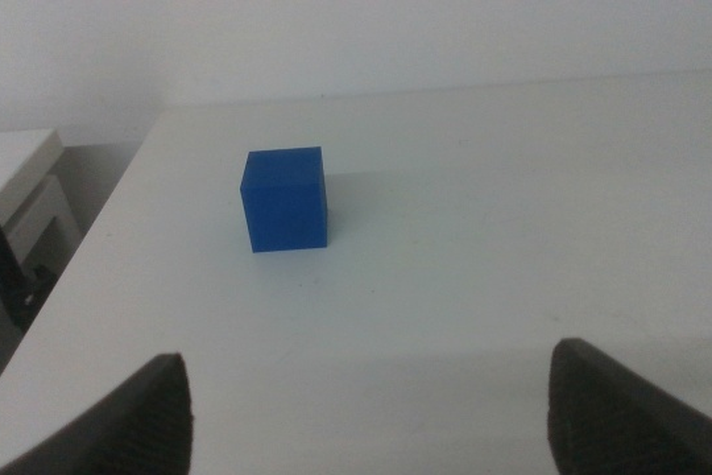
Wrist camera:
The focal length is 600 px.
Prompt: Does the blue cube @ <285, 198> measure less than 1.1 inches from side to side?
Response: nope

